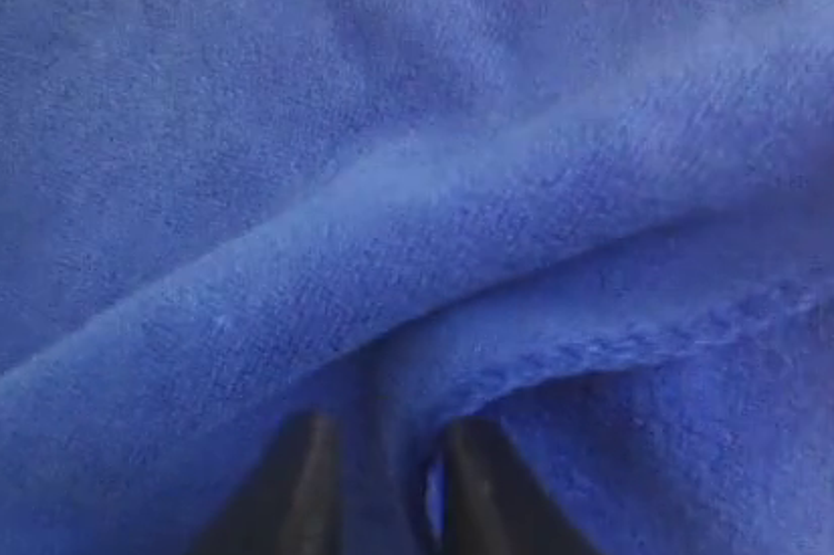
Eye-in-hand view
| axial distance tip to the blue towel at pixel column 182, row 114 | 6 cm |
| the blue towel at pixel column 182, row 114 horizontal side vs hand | left |
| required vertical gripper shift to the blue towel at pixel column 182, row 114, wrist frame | up by 3 cm |
